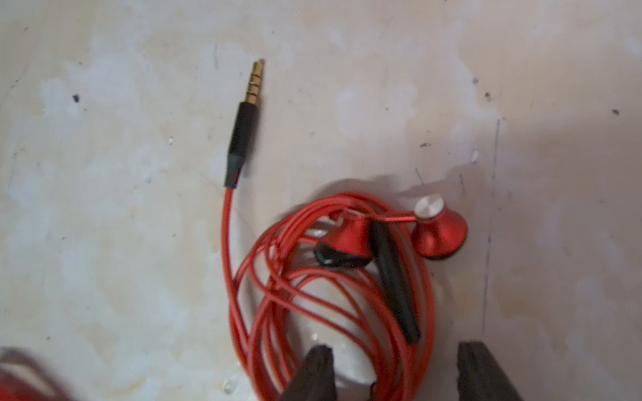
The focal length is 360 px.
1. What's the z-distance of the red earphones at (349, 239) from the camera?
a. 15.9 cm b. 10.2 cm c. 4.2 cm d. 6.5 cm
b
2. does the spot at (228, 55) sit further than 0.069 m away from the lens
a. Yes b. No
a
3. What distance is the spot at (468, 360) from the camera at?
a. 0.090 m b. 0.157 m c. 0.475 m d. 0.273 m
a
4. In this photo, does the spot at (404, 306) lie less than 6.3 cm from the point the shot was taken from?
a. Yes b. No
b
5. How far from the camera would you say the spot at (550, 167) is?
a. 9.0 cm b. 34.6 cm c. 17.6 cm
a
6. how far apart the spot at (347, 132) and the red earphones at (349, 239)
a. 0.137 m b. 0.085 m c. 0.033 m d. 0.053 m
c
